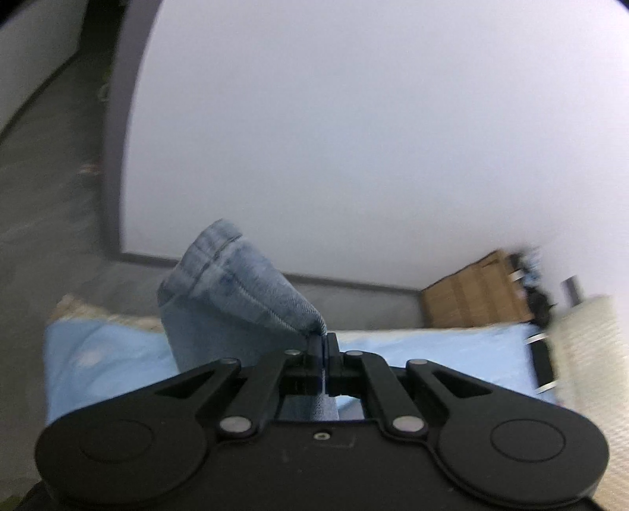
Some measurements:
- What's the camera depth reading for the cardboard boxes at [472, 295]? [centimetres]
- 140.0 cm
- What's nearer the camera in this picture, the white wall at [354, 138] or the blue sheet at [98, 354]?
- the blue sheet
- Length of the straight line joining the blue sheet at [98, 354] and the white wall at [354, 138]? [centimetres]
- 66.1 cm
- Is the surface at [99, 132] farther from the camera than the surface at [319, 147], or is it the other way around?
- the surface at [99, 132]
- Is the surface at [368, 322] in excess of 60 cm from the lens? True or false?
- true
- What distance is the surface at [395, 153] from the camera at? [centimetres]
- 67.9 cm
